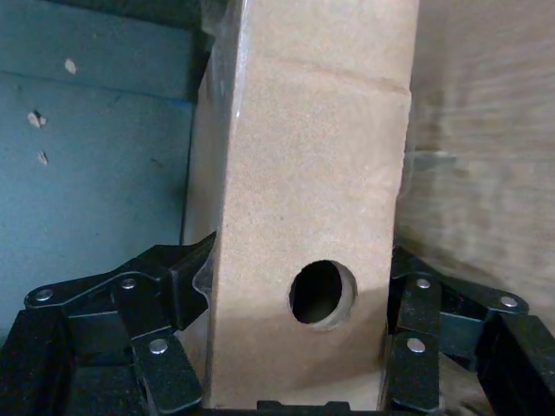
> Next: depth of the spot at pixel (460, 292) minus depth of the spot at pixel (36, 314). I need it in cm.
Roughly 2.1 cm.
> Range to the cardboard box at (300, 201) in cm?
The depth is 11.3 cm.
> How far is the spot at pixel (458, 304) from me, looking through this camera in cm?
Around 11.6 cm.
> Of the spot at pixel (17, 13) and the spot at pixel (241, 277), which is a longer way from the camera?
It would be the spot at pixel (17, 13).
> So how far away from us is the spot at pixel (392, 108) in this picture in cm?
Close to 11.9 cm.
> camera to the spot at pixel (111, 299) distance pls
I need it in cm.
The depth is 10.7 cm.
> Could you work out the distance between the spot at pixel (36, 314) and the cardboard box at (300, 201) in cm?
About 7.2 cm, straight-line.
